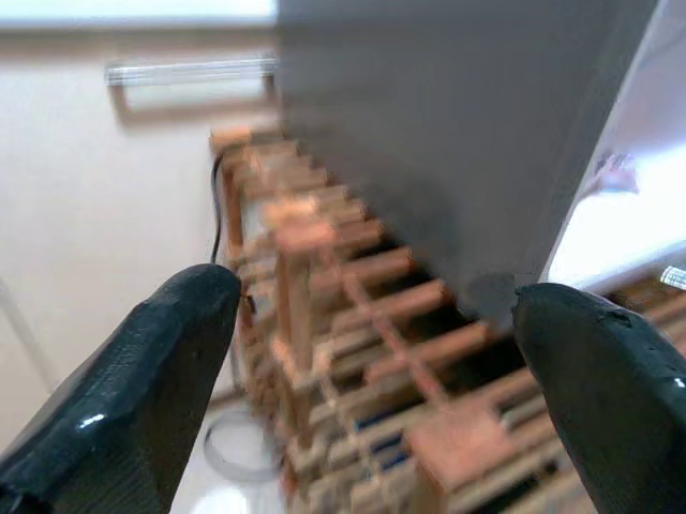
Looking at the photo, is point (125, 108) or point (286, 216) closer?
point (286, 216)

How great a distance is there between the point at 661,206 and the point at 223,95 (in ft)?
1.538

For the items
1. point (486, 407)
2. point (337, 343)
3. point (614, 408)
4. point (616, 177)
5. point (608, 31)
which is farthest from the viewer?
point (337, 343)

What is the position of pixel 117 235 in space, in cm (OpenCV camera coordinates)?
(-30.2, -2.6, 57.6)

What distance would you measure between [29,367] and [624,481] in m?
0.777

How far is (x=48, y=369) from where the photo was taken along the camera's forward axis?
656 millimetres

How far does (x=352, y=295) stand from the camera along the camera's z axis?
312 mm

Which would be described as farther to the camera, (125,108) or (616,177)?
(125,108)

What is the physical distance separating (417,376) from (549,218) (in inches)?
4.43

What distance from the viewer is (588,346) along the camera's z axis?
0.075 meters

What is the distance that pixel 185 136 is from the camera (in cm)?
54.3

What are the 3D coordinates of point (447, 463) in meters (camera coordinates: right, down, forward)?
(0.051, 0.103, 0.214)

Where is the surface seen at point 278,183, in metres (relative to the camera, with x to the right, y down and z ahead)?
(-0.070, -0.075, 0.461)

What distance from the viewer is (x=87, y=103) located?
474 mm

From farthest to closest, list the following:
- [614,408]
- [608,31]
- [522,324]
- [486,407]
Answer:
1. [486,407]
2. [608,31]
3. [522,324]
4. [614,408]

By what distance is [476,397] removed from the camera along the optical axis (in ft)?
0.798

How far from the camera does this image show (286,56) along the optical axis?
49.3cm

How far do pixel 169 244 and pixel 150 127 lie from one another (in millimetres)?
172

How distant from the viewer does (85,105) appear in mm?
474

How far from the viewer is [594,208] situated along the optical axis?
1.026 ft

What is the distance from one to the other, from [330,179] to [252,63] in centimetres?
19.1

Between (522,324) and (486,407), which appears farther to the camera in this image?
(486,407)

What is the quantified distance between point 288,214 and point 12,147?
1.095 feet
